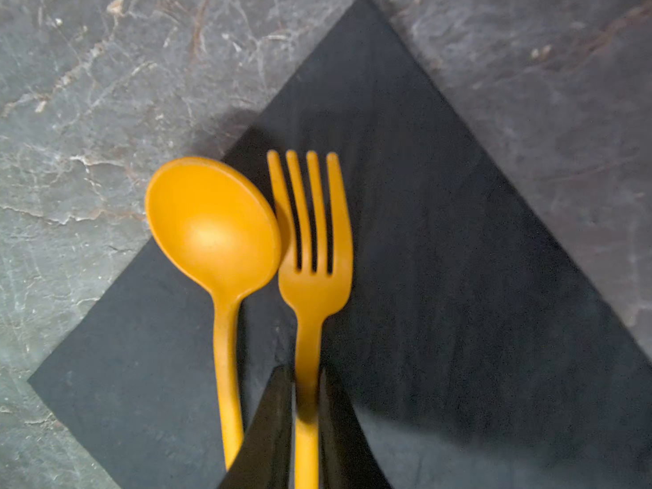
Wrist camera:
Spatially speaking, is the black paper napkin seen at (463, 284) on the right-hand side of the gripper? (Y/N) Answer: Y
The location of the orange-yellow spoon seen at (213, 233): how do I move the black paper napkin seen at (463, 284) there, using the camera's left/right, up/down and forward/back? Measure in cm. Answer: left 7.1, up 1.3, forward 0.6
